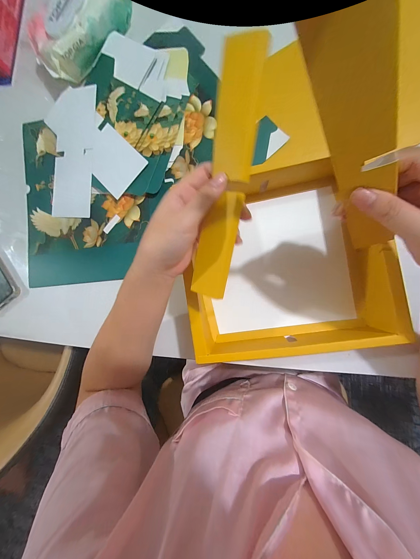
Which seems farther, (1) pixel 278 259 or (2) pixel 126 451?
(1) pixel 278 259

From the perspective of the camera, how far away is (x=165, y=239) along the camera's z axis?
0.648ft

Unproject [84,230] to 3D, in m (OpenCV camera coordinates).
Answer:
(-0.220, -0.087, 0.366)

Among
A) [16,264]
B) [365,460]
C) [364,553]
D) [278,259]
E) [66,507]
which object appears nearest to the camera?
[364,553]

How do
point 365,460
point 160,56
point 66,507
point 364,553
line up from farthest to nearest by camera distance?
point 160,56, point 365,460, point 66,507, point 364,553

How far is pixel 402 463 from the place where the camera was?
0.19 meters

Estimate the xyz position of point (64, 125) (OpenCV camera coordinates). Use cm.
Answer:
(-26.1, -27.7, 37.4)

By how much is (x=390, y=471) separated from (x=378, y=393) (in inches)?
35.96

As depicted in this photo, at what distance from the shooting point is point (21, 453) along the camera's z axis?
366 millimetres

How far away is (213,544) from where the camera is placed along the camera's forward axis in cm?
15.1

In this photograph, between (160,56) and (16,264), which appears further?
(16,264)

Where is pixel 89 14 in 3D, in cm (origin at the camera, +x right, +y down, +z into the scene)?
(-18.9, -41.5, 32.7)

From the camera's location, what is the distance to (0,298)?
0.39 m

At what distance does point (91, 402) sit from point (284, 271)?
1.046ft

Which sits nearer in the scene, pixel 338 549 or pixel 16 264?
pixel 338 549

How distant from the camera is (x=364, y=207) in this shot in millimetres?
168

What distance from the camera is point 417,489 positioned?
16.8 centimetres

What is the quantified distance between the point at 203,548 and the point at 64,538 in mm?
101

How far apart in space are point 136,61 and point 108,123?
11.2 centimetres

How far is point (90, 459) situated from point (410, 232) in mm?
345

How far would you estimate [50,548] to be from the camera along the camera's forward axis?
0.15 m

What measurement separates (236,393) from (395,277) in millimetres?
235

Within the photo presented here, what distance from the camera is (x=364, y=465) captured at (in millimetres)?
189
